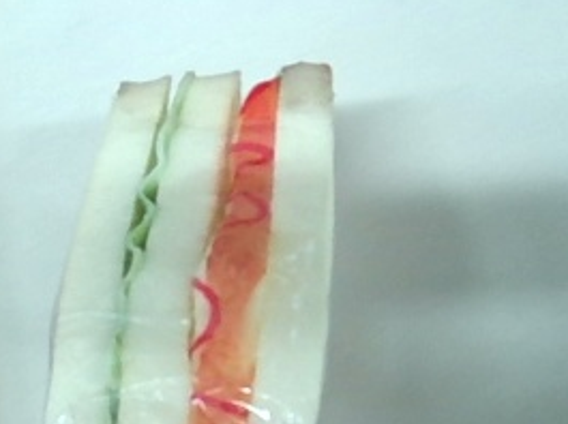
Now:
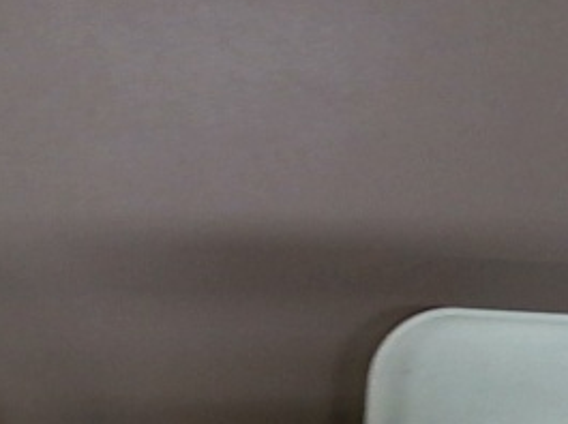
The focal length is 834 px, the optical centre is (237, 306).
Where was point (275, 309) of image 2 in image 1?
out of view
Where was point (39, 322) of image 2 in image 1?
out of view
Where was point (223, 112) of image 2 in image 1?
out of view
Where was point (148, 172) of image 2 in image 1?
out of view
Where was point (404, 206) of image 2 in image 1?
out of view
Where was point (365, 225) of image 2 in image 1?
out of view
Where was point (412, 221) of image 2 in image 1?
out of view
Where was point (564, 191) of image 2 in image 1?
out of view
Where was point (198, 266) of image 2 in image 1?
out of view
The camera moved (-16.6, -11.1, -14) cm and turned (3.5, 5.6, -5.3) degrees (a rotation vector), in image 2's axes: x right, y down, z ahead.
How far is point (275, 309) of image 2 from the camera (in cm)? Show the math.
In image 1: out of view, so can't triangulate
Estimated depth ~ 36.2 cm
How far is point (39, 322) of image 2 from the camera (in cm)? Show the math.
In image 1: out of view, so can't triangulate
Estimated depth ~ 36.6 cm
